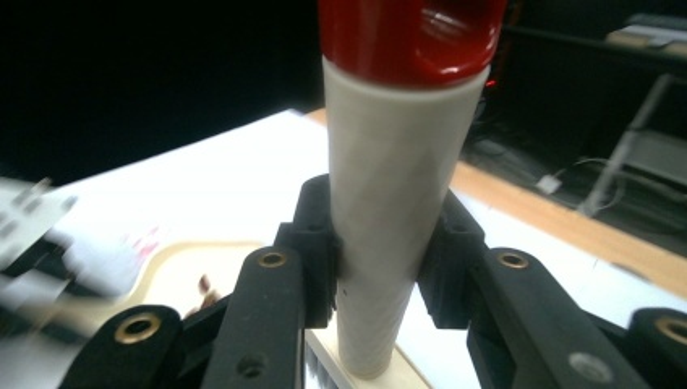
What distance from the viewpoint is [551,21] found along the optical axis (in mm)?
1539

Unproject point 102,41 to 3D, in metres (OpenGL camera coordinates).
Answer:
(-0.615, 0.396, -0.896)

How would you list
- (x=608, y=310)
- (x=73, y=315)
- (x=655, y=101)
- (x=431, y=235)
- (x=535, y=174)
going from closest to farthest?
(x=431, y=235) → (x=73, y=315) → (x=608, y=310) → (x=655, y=101) → (x=535, y=174)

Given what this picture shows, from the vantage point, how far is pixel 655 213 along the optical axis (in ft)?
4.85

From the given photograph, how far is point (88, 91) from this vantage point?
91.7 cm

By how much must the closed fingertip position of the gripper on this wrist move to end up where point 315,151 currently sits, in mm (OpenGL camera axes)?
(-49, 74, -417)

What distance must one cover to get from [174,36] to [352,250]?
1.17 m

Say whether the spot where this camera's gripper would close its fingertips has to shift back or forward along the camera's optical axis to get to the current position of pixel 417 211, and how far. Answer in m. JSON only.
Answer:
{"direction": "back", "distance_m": 0.041}

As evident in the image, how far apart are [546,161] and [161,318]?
75.27 inches

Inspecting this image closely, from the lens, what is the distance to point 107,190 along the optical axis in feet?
1.44

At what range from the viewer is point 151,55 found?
1.00 meters

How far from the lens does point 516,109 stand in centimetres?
175.8

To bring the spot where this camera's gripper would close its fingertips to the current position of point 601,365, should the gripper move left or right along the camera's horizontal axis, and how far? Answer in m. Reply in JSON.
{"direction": "right", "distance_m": 0.027}

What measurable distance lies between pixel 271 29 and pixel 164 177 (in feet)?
3.27

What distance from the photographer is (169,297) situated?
0.31m

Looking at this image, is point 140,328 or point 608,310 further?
point 608,310

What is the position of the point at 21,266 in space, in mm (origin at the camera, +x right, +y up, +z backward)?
(-230, -51, -251)

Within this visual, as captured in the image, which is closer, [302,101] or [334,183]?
[334,183]

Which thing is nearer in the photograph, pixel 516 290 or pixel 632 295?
pixel 516 290

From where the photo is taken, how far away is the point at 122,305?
297 mm

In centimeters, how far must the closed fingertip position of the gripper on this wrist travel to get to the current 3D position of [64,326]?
26.3

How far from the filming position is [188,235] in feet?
1.24

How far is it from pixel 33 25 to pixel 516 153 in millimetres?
1896

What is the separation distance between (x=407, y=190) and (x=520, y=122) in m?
1.94

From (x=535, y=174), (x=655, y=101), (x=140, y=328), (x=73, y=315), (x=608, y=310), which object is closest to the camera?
(x=140, y=328)

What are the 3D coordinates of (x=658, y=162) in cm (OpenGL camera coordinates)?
(117.1, 12.0, -129.0)

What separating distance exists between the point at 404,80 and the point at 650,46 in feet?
3.76
